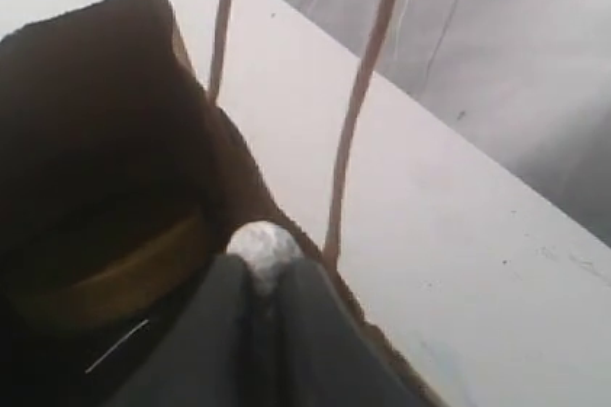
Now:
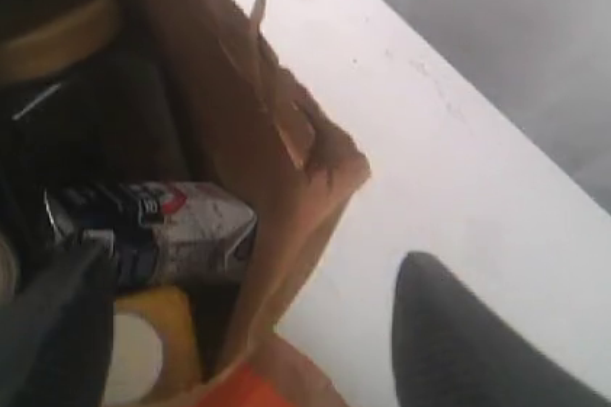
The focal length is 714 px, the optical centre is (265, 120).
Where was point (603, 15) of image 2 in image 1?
out of view
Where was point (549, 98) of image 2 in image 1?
out of view
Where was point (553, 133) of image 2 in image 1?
out of view
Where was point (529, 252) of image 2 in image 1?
out of view
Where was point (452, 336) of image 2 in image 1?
on the gripper
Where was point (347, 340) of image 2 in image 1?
out of view
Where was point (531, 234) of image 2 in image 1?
out of view
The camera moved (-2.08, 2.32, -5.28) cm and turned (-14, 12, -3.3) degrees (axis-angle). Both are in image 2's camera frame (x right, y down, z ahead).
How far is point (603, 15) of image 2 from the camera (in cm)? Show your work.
Match in image 1: out of view, so can't triangulate
Depth by eye ≈ 58.7 cm
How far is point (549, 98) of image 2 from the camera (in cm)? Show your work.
Match in image 1: out of view, so can't triangulate
Depth by eye ≈ 66.8 cm
